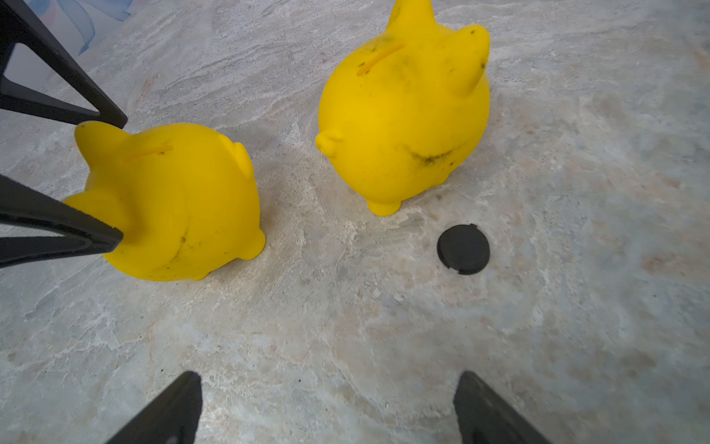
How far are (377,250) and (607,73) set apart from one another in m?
0.252

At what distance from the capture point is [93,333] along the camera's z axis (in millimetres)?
225

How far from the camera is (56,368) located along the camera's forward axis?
0.706 ft

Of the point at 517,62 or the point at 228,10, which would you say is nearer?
the point at 517,62

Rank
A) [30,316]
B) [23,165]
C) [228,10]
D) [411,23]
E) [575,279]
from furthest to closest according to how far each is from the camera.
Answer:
1. [228,10]
2. [23,165]
3. [30,316]
4. [575,279]
5. [411,23]

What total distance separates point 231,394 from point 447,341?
0.153 metres

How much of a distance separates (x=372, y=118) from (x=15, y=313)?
0.365 metres

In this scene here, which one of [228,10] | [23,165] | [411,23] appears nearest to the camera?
[411,23]

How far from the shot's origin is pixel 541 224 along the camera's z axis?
22.2 centimetres

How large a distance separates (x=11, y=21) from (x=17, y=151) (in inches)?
13.68

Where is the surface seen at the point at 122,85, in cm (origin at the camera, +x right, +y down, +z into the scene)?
(-32.6, -17.8, 37.4)

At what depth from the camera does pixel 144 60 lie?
39.3 centimetres

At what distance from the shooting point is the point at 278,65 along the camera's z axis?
0.343m

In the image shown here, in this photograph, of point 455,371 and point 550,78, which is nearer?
point 455,371

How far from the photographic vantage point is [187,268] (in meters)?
0.186

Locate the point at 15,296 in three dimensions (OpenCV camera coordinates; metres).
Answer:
(-0.332, 0.068, 0.250)

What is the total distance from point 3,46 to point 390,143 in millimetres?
215

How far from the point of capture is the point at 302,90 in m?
0.318

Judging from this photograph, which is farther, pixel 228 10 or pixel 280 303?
pixel 228 10

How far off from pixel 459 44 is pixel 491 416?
157mm

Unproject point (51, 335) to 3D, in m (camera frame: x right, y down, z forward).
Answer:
(-0.267, 0.094, 0.228)

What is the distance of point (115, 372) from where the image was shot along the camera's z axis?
0.209 meters

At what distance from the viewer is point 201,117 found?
0.322 m
